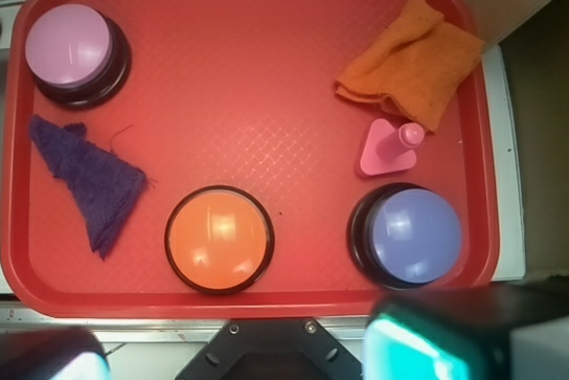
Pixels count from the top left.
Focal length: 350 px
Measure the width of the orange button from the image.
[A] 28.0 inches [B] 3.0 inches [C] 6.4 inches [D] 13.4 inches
B
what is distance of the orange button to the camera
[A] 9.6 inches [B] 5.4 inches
A
